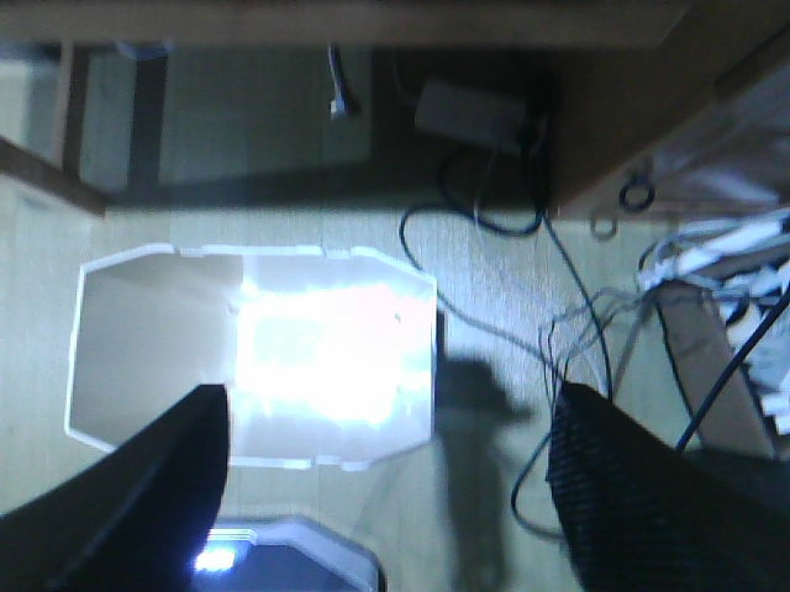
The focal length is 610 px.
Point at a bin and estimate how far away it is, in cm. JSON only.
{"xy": [253, 358], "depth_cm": 85.1}
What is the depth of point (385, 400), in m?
0.827
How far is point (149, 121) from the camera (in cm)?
104.1
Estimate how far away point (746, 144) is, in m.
0.572
